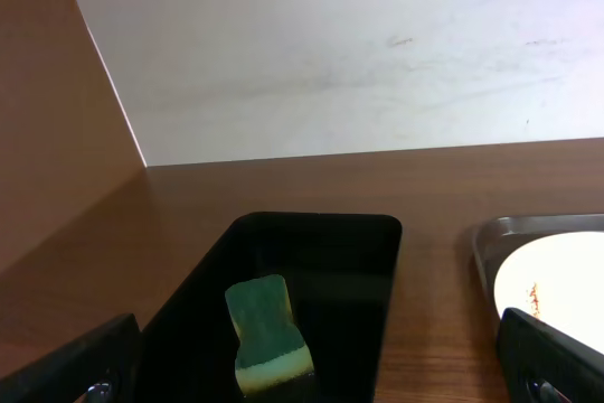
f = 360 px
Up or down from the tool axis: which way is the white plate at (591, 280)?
Down
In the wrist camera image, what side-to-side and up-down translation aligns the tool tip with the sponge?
Left by 3.5 centimetres, then down by 14.2 centimetres
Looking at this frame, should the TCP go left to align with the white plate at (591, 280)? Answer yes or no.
No
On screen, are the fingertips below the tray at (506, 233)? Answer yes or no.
Yes
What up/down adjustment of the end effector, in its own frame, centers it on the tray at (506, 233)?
Down by 12.2 centimetres
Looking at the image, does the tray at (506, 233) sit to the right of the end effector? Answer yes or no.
Yes
